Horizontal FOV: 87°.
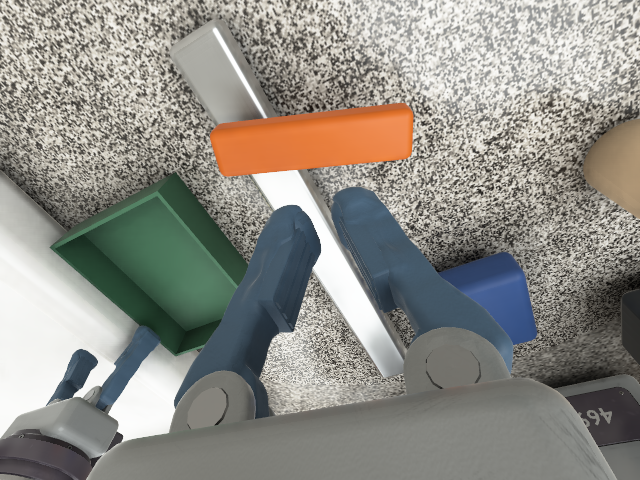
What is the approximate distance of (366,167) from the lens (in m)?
0.269

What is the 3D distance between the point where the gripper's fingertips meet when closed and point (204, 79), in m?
0.154

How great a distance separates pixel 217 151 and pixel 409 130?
4.46 inches

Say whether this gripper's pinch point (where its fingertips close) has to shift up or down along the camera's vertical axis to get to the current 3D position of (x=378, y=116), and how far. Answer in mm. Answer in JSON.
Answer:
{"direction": "up", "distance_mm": 62}

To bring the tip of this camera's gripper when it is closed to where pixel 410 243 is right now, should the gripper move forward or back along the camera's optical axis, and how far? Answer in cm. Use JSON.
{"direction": "back", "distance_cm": 3.2}

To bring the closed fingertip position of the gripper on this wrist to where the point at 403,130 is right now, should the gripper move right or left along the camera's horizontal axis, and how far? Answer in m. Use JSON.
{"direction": "right", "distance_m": 0.045}

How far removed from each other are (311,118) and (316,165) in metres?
0.027

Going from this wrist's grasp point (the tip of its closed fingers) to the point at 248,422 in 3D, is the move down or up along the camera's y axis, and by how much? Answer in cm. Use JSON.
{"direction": "down", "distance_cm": 3.5}

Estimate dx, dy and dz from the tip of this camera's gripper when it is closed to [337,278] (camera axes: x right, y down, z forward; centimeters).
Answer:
(1.4, 4.2, 18.5)

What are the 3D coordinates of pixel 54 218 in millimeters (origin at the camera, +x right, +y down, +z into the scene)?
(-243, -20, 308)

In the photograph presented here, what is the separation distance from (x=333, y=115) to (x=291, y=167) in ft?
0.129

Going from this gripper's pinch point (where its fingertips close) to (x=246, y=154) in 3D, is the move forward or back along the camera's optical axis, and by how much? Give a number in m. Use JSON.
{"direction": "forward", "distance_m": 0.079}

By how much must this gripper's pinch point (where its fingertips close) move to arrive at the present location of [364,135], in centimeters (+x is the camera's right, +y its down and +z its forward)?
(2.4, -5.3, 7.0)

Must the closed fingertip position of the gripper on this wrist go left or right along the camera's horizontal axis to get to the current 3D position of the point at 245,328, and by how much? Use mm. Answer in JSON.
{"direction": "left", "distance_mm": 21}

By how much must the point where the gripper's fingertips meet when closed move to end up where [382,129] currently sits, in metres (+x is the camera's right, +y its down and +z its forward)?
(0.033, -0.056, 0.068)

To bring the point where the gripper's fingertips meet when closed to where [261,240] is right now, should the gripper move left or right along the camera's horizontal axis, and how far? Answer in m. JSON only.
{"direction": "left", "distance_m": 0.021}

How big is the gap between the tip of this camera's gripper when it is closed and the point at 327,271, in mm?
184

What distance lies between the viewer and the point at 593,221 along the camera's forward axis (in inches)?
11.42

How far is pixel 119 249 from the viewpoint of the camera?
32.0 cm

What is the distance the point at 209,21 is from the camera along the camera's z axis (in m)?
0.202
